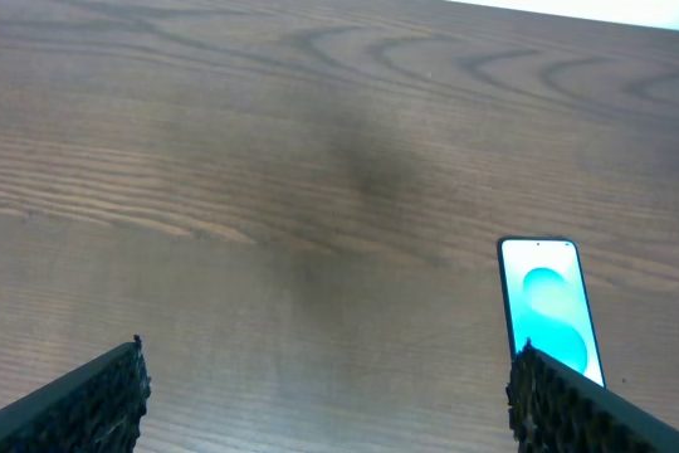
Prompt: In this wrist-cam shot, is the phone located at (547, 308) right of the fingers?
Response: Yes.

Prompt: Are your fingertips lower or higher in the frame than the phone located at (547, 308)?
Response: Lower.

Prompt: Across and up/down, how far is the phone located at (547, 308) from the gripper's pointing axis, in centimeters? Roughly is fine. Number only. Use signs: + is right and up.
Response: (19, -15)

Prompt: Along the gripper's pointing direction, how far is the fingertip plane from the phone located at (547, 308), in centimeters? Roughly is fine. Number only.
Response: 23

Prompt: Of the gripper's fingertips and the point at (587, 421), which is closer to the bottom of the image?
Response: The point at (587, 421).

